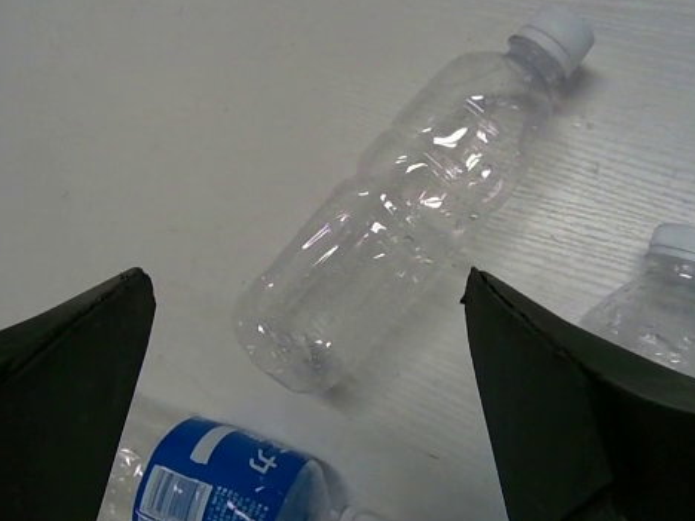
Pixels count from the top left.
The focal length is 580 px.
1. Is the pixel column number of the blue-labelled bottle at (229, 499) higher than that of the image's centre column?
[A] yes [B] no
B
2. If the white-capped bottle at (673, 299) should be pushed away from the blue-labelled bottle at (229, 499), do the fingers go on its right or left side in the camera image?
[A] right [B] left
B
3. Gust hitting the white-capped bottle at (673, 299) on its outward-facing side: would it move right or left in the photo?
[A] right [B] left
B
